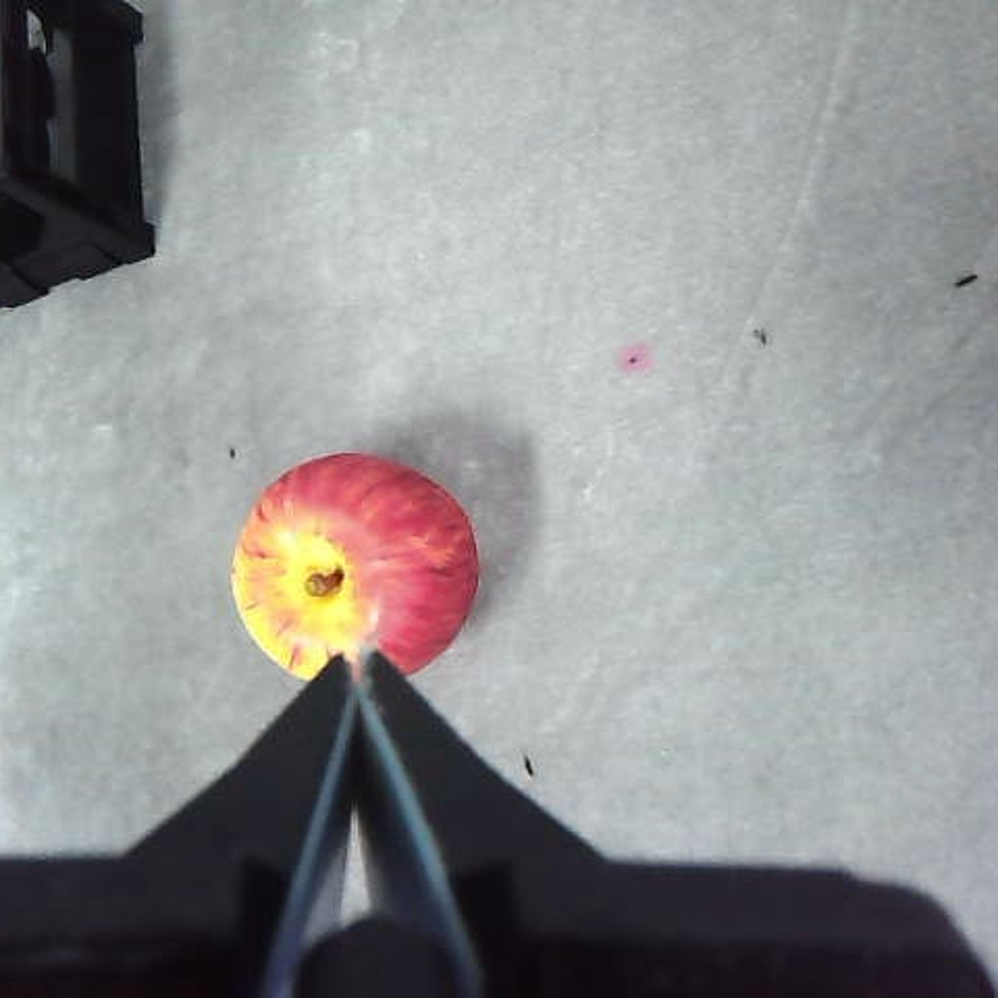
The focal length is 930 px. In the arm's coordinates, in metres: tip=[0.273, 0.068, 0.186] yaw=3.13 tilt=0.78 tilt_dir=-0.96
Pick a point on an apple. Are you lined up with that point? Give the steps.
Apple: pixel (356, 560)
Going straight down, the gripper lands at: (649, 707)
Offset right in the picture ≈ -0.065 m
Offset up in the picture ≈ 0.039 m
Picture right, in the arm's axes = (cos(yaw), sin(yaw)) = (cos(3.13), sin(3.13)) = (-1.000, 0.012)
Picture up, in the arm's axes = (-sin(yaw), cos(yaw)) = (-0.012, -1.000)
Move = offset right × picture right + offset up × picture up = -0.065 × (-1.000, 0.012) + 0.039 × (-0.012, -1.000) = (0.065, -0.040) m
New position = tip + move = (0.273, 0.068) + (0.065, -0.040) = (0.338, 0.028) m
Distance to move = √(0.065² + (-0.040)²) = 0.076 m
Lined up (within 0.02 m)? 0.076 ≥ 0.02, so no
